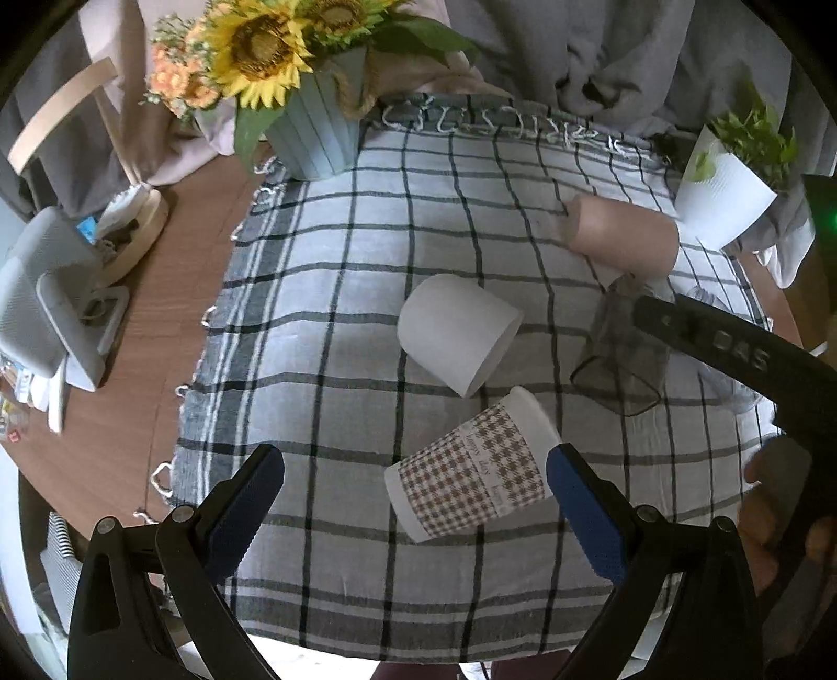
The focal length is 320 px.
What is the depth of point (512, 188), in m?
0.32
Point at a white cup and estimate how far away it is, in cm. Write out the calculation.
Location: (457, 331)
Edges: (427, 370), (481, 288)
Apparent size = sqrt((481 - 427)^2 + (370 - 288)^2) = 98 px
Actual size ≈ 6.1 cm
Depth = focal length * actual size / apparent size = 320 * 6.1 / 98 = 19.9 cm
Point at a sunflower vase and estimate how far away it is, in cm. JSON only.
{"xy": [312, 138], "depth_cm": 27.6}
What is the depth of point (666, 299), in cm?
26.4
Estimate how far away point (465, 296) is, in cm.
19.0
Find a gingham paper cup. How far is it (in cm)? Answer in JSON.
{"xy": [484, 471], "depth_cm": 15.2}
